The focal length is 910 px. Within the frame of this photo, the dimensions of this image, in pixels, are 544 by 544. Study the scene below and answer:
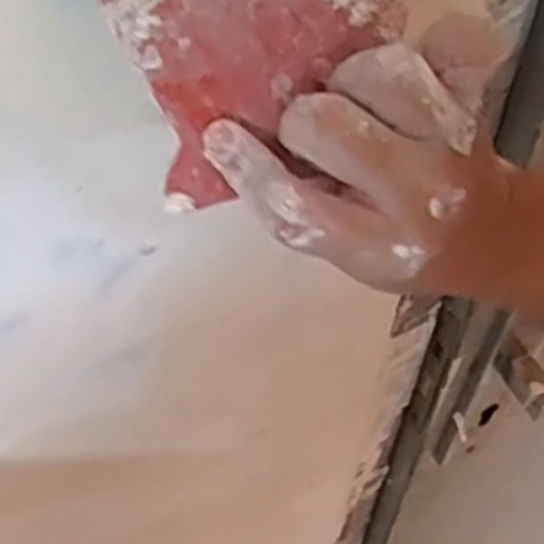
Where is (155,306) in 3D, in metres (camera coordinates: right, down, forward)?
(-0.061, 0.018, 0.474)

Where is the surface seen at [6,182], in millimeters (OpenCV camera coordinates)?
(-109, -37, 367)

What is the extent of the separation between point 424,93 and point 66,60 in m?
0.135

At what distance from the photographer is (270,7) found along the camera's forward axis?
31.3 centimetres

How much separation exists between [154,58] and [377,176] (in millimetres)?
83

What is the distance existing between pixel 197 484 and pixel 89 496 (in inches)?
3.41

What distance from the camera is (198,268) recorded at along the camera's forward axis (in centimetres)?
46.2

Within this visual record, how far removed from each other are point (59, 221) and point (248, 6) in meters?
0.141

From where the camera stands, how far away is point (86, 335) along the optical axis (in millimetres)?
468

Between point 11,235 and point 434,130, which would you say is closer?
point 434,130

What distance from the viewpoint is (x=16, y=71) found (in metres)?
0.330

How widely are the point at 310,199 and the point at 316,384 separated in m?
0.337

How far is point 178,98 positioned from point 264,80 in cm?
3.3

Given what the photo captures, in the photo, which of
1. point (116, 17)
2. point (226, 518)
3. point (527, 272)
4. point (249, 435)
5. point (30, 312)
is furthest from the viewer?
point (226, 518)

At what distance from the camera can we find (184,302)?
0.481 m

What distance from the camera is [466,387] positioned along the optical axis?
2.183 feet

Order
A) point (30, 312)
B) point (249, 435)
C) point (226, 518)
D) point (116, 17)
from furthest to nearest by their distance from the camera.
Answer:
point (226, 518) → point (249, 435) → point (30, 312) → point (116, 17)

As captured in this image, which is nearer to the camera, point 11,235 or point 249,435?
point 11,235

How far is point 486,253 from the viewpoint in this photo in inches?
14.45

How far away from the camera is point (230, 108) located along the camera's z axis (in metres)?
0.313

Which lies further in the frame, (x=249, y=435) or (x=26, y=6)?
(x=249, y=435)

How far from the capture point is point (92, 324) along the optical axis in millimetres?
463

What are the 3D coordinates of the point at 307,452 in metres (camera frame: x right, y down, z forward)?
(0.026, 0.134, 0.688)
